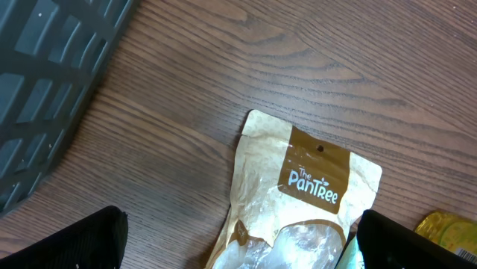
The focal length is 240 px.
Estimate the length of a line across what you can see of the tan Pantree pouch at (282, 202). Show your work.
Actual size ≈ 12.4 cm
Endpoints: (231, 189), (353, 221)
Apparent size = √((353 − 231)² + (221 − 189)²) = 126 px
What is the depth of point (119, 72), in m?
0.222
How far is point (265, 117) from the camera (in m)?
0.233
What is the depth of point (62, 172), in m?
0.225
